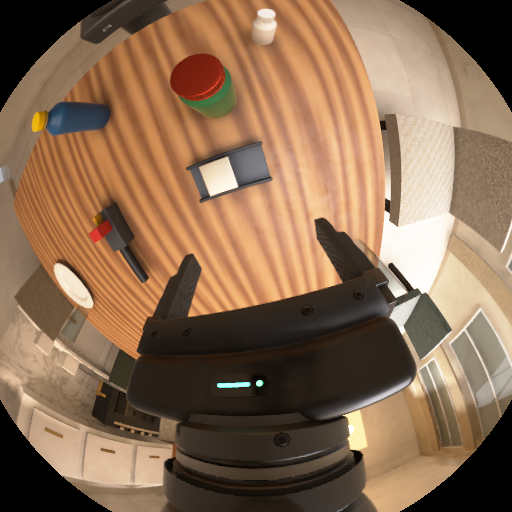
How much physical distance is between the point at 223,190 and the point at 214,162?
0.175 ft

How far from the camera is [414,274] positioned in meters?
1.586

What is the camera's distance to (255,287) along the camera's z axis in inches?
18.80

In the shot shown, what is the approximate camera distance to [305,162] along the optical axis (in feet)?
0.977

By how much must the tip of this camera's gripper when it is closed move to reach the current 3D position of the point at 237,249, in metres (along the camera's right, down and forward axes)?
(-0.041, -0.006, 0.252)

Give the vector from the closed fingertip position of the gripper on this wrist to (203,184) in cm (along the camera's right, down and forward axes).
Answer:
(-9.8, -12.7, 15.4)

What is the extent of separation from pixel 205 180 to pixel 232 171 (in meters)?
0.050

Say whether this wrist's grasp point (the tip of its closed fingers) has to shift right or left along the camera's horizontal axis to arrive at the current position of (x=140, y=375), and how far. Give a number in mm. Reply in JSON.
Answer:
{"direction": "left", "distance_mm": 46}

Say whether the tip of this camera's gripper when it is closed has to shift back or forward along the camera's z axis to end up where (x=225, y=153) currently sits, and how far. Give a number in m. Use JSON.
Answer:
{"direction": "forward", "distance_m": 0.113}

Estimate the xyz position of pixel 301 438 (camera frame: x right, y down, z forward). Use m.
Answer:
(0.011, 0.043, 0.025)

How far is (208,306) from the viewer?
521 millimetres

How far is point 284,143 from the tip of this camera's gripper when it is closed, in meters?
0.239

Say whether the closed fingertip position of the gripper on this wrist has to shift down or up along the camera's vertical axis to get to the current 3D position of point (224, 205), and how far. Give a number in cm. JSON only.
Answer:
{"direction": "up", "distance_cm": 9.3}

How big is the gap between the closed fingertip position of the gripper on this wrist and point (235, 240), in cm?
24.4

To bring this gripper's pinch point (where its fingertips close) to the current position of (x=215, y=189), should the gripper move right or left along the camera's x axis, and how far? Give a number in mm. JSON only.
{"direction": "left", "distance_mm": 70}

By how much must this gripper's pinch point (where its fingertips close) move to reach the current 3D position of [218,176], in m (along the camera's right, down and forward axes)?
(-0.063, -0.128, 0.126)

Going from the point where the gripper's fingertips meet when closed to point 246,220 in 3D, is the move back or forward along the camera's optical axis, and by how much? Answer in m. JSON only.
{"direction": "forward", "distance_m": 0.212}

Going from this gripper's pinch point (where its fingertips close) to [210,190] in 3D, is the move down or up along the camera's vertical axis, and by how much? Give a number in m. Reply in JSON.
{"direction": "up", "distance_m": 0.107}

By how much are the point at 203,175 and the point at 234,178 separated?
0.181 feet

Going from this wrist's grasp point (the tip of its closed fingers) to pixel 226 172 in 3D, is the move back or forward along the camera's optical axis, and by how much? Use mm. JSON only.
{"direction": "forward", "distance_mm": 122}
